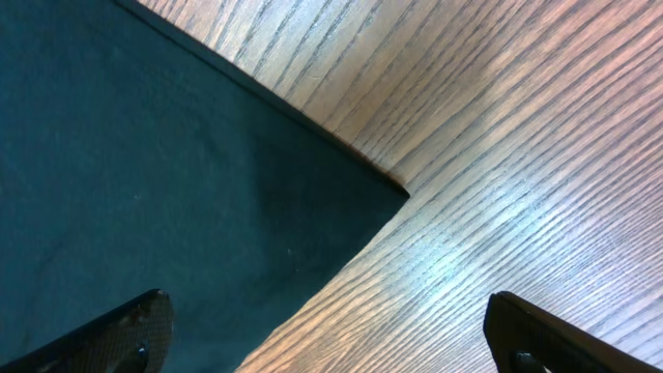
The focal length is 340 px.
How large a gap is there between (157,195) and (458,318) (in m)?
0.200

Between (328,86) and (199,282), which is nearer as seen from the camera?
(328,86)

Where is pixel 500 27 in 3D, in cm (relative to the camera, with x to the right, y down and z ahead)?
(7.8, -7.1, 15.0)

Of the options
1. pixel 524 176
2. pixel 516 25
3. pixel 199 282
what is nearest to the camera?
pixel 516 25

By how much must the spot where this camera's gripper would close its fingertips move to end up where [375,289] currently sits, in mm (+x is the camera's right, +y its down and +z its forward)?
(29, 30, 114)

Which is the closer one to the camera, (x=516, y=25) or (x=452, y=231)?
(x=516, y=25)

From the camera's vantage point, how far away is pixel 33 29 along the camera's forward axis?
0.169 metres

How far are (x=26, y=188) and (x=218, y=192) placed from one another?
0.403ft

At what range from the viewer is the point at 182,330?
23.7cm

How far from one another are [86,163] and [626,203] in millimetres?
300

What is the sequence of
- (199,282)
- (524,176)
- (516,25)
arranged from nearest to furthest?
(516,25)
(524,176)
(199,282)

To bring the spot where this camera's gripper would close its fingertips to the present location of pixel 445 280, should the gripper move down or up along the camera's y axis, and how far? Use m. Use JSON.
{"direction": "down", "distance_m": 0.023}

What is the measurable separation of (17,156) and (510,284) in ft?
0.994

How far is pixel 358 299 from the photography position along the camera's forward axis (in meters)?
0.213

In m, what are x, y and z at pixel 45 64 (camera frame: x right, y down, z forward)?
(-0.150, -0.064, 0.176)

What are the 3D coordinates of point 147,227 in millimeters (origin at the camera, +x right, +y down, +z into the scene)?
(-112, 26, 208)

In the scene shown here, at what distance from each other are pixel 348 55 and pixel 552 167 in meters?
0.119

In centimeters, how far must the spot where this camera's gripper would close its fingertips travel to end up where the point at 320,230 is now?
10.2

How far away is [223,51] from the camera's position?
165 mm

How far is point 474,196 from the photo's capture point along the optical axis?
18.1 centimetres

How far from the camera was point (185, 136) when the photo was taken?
0.183 m

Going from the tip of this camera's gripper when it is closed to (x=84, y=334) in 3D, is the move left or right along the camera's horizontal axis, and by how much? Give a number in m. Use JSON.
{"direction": "left", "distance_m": 0.048}

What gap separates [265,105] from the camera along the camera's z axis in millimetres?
173

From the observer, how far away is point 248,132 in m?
0.179

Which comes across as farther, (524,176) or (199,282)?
(199,282)

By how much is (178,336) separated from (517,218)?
0.776ft

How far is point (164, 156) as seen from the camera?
189 millimetres
